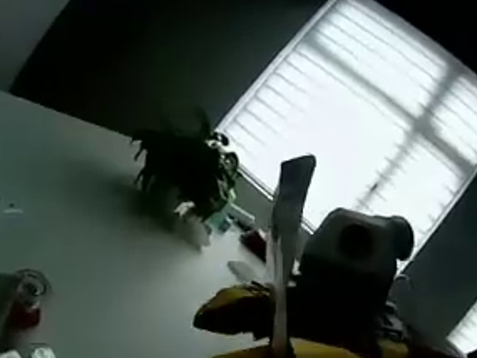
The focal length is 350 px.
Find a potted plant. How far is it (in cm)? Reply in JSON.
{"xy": [189, 173], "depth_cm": 111.1}
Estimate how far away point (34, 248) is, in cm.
52.4
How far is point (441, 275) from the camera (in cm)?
235.4
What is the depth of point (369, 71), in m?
2.62
